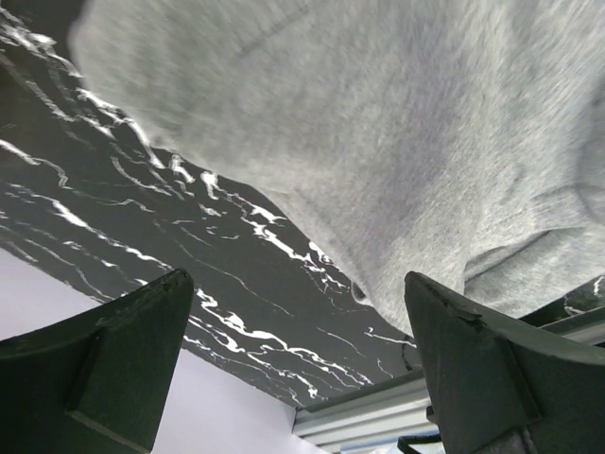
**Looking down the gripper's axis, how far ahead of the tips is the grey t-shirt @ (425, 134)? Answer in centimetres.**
It's 3.6 cm.

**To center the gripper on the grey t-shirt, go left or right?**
Right.

